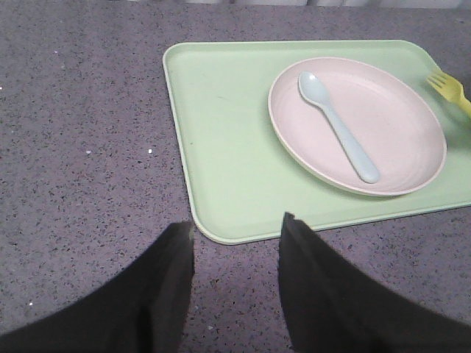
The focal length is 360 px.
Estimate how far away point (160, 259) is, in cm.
9.0
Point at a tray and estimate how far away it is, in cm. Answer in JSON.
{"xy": [244, 180], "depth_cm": 35.7}
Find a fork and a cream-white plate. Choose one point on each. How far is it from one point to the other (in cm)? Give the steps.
Fork: at (445, 84), depth ≈ 45.8 cm
Cream-white plate: at (390, 119), depth ≈ 43.7 cm
Offset in the image plane ≈ 9.0 cm
Depth offset = 45.8 − 43.7 = 2.1 cm
Straight-line distance = √(offset in the image plane² + depth offset²) = √(9.0² + 2.1²) = 9.2 cm
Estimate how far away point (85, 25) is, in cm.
45.8
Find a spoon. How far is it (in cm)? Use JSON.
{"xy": [313, 90], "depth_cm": 43.3}
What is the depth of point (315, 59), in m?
0.447
